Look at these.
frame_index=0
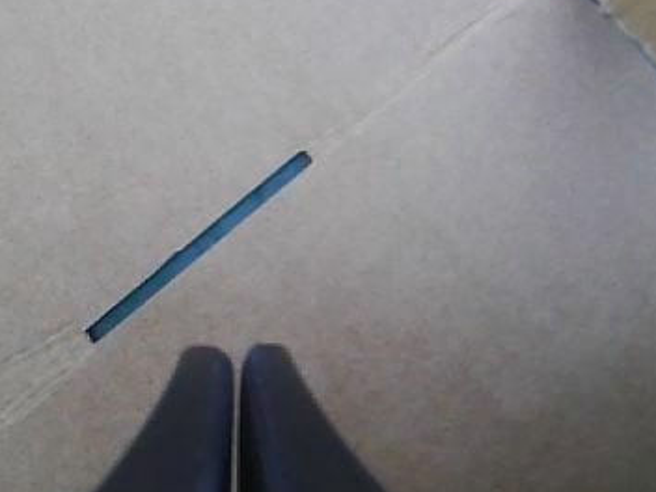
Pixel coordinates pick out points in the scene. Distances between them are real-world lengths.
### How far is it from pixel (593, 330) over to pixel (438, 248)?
Roughly 1.3 inches

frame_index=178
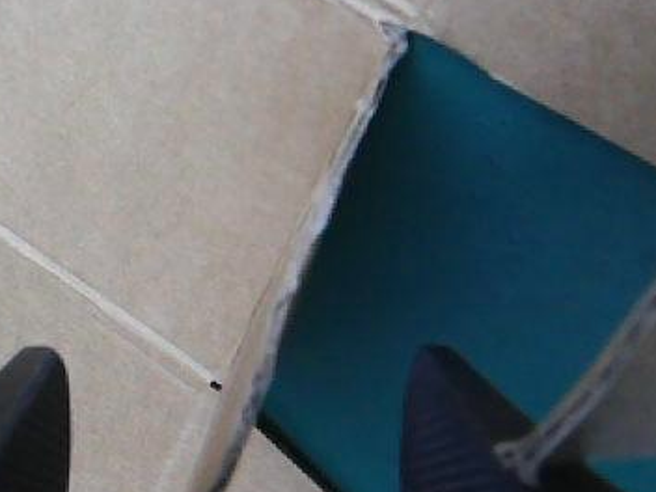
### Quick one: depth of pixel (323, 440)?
Roughly 8.3 inches

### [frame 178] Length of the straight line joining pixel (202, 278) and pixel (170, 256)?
Roughly 0.3 inches

